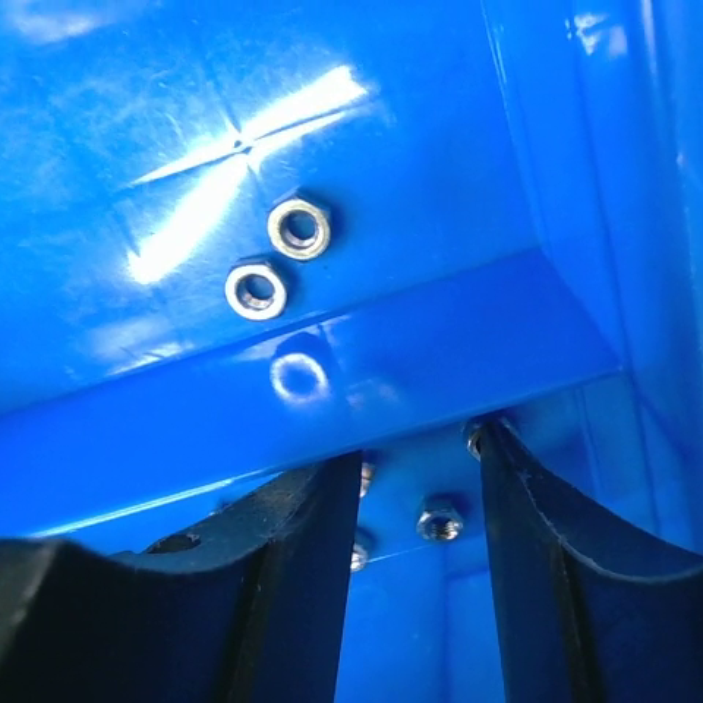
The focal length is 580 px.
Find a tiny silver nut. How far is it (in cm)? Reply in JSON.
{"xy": [295, 248], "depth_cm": 12.8}
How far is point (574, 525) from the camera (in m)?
0.083
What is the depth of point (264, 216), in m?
0.129
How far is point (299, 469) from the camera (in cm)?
10.7
